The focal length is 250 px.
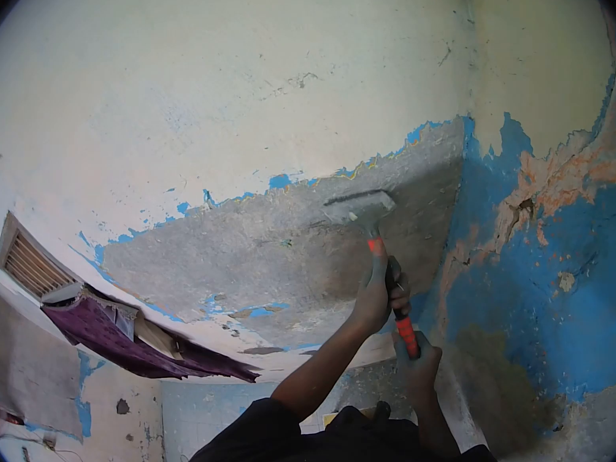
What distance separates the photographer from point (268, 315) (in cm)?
64.1

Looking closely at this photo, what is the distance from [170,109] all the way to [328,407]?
2040mm

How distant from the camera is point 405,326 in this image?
343 millimetres

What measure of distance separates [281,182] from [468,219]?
31.3 centimetres

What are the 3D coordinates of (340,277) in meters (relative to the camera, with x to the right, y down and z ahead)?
(0.072, 0.101, 0.526)

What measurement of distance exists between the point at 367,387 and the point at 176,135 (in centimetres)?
196.3

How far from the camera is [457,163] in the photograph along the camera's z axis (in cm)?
31.6

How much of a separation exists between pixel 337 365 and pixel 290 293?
9.35 inches

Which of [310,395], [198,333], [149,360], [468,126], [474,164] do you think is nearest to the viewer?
[468,126]

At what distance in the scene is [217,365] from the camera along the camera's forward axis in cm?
96.7

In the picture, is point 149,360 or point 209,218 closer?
point 209,218

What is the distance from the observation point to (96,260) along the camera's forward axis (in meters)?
0.369

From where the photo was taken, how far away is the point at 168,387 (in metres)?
1.854

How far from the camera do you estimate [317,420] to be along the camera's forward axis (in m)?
1.460

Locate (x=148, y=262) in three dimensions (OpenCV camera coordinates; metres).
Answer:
(-0.314, 0.059, 0.404)

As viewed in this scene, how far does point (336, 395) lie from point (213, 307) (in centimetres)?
154.6

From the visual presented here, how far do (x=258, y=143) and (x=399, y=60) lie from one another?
18.9 cm

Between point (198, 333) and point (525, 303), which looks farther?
point (198, 333)

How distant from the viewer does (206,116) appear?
0.764ft

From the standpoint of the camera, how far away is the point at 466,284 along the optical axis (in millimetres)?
400

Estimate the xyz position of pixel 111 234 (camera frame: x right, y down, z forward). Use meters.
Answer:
(-0.355, 0.003, 0.336)

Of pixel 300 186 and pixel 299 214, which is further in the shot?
pixel 299 214

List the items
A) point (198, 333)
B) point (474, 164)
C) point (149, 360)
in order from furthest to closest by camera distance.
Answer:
point (149, 360)
point (198, 333)
point (474, 164)
